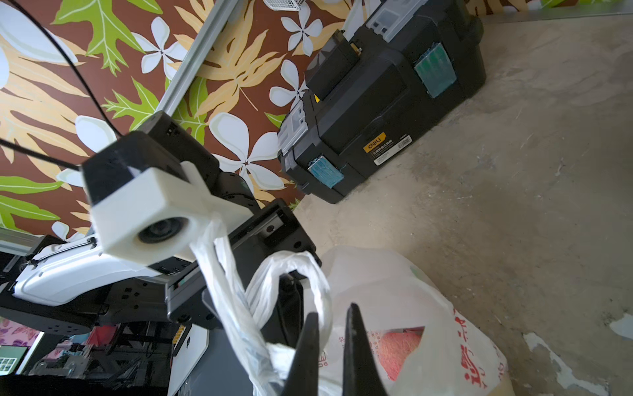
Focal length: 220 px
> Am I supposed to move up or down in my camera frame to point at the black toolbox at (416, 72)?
up
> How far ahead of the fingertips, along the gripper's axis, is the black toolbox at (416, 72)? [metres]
around 0.351 m
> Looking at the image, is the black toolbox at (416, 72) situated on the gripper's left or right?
right
